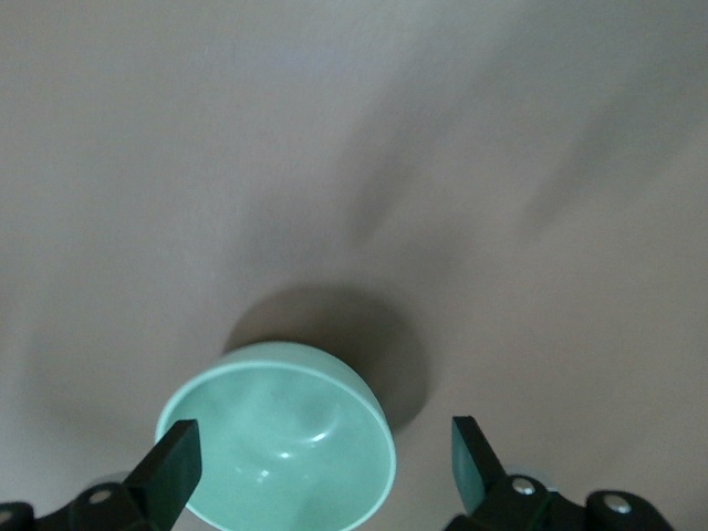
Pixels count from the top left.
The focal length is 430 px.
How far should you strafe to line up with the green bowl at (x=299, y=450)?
1.0 in to the left.

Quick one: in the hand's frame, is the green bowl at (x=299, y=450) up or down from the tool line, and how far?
2.9 in down.

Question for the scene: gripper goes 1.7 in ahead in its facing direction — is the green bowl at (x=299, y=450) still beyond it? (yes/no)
Yes.

